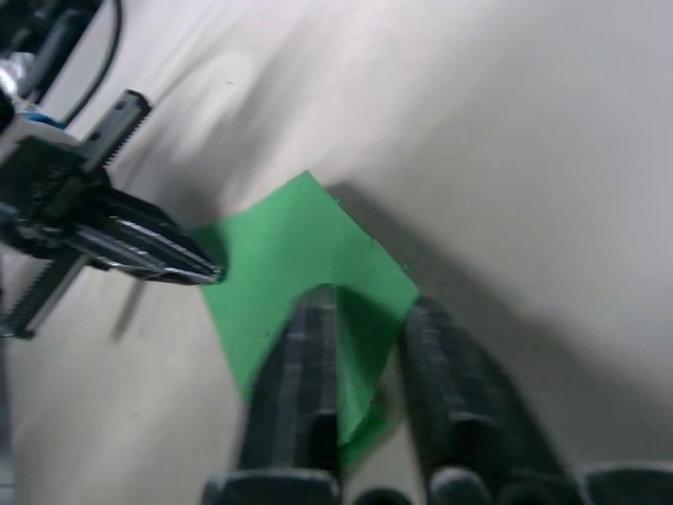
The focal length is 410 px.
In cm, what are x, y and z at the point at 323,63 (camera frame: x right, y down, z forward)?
(-0.6, -7.8, 17.1)

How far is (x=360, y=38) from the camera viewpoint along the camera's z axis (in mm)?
162

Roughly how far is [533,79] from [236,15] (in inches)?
7.93

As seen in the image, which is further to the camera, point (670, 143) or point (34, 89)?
point (34, 89)

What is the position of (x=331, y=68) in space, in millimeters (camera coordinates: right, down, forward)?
(-2, -73, 166)

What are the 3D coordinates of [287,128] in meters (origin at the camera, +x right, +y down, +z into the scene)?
(-0.021, -0.050, 0.171)

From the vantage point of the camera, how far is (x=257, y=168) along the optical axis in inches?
6.92

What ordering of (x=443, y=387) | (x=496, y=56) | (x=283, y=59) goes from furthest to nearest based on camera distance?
(x=283, y=59) → (x=496, y=56) → (x=443, y=387)

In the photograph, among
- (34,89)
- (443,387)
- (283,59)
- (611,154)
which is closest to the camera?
(443,387)

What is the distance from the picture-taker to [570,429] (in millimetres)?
79

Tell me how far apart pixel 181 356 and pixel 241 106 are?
0.120m

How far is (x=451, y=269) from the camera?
0.103 m

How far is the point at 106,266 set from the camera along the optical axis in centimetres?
19.2

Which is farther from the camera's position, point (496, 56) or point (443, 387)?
point (496, 56)

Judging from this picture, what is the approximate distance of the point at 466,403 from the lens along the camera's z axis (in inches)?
2.49

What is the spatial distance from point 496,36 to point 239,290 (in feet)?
0.379

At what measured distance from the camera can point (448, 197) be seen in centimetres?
11.1

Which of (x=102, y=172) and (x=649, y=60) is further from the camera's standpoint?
(x=102, y=172)

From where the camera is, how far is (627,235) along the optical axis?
0.082 meters

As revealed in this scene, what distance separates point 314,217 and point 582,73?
3.18 inches

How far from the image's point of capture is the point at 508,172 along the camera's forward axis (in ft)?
0.339

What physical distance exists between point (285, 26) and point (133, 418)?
19.3cm

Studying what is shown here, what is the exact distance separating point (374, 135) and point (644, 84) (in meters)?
0.073
